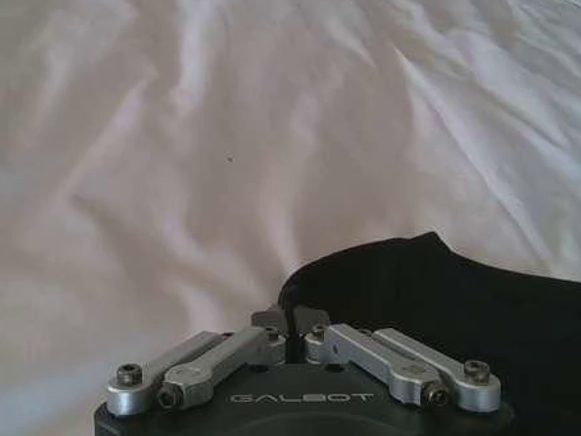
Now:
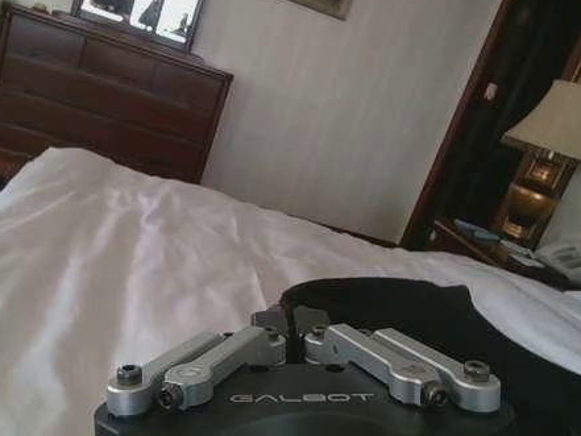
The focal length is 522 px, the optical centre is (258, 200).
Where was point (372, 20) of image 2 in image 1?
out of view
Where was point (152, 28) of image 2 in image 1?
out of view
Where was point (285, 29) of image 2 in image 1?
out of view
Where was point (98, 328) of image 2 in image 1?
out of view
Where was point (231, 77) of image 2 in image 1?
out of view
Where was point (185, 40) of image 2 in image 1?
out of view
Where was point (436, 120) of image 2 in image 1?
out of view
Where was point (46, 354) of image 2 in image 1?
out of view
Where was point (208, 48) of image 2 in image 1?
out of view
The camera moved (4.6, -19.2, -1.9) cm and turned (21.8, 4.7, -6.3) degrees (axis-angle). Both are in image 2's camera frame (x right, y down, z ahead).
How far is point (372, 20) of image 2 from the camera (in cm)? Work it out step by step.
Match in image 1: out of view, so can't triangulate
Depth ~ 324.7 cm
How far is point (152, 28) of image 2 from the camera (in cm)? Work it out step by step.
Match in image 1: out of view, so can't triangulate
Depth ~ 301.2 cm
